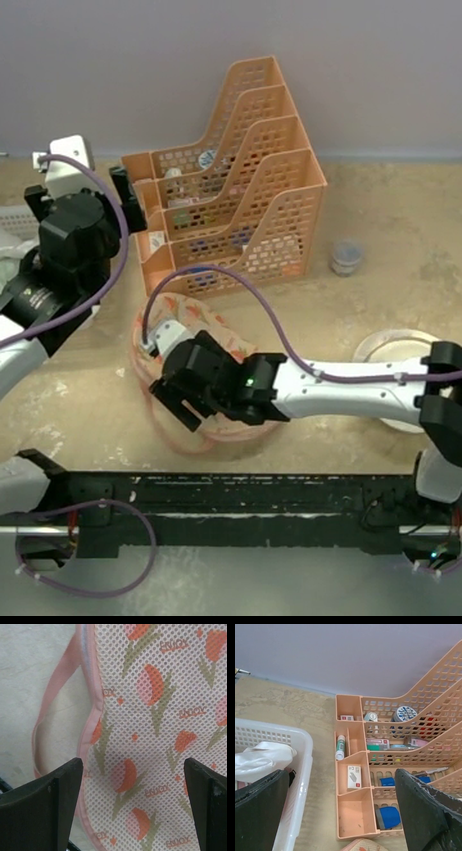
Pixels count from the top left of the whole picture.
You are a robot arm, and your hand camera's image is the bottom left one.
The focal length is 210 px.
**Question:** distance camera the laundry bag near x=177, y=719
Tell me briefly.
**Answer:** In this image, the depth of the laundry bag near x=177, y=719 is roughly 16.1 centimetres.

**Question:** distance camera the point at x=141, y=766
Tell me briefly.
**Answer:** In this image, the depth of the point at x=141, y=766 is roughly 16.9 centimetres.

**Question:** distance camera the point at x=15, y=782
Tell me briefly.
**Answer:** In this image, the depth of the point at x=15, y=782 is roughly 21.9 centimetres.

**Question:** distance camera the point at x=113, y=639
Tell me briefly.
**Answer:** In this image, the depth of the point at x=113, y=639 is roughly 14.7 centimetres.

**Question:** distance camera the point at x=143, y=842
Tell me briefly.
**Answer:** In this image, the depth of the point at x=143, y=842 is roughly 17.9 centimetres.

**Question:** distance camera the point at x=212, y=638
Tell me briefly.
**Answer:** In this image, the depth of the point at x=212, y=638 is roughly 14.6 centimetres.

